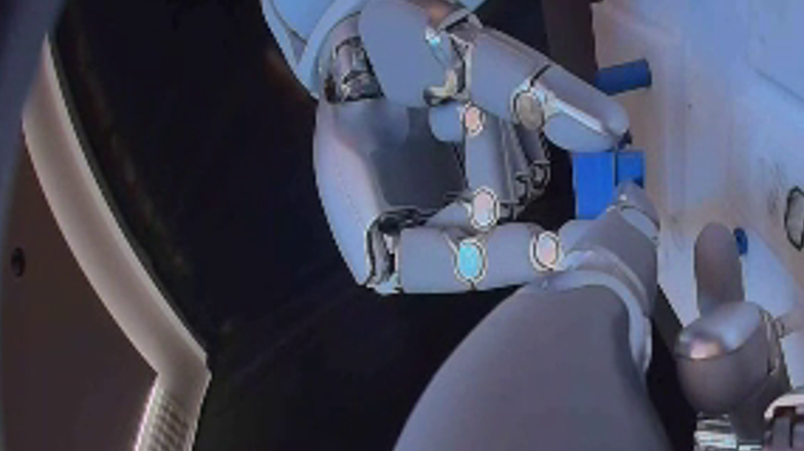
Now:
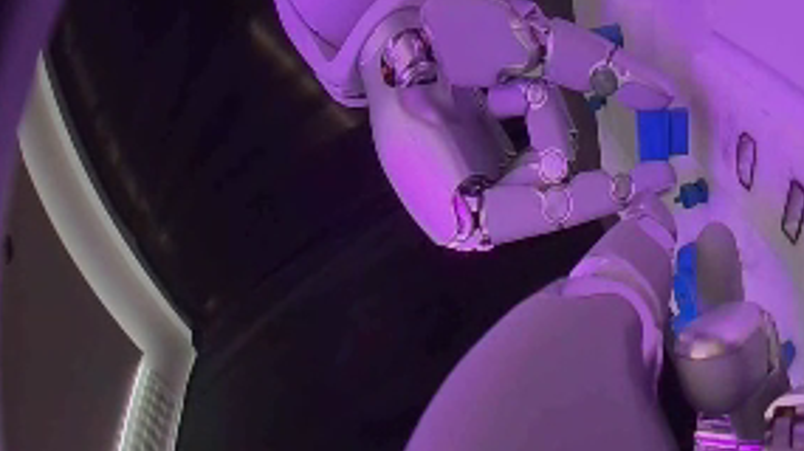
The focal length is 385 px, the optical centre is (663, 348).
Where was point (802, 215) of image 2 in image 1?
out of view
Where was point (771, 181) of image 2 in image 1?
out of view
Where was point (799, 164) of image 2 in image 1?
out of view
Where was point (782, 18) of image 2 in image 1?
out of view
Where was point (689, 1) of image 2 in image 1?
[729, 37]
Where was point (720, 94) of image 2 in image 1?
[768, 143]
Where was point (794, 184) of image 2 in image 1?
out of view
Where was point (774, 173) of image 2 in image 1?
out of view
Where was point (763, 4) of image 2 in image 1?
out of view
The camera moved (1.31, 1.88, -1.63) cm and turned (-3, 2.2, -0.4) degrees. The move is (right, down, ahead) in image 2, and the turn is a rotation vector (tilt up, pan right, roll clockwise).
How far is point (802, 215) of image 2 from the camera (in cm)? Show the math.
Match in image 1: out of view, so can't triangulate
Depth: about 14.9 cm
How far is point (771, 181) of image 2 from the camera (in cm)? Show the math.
Match in image 1: out of view, so can't triangulate
Depth: about 16.1 cm
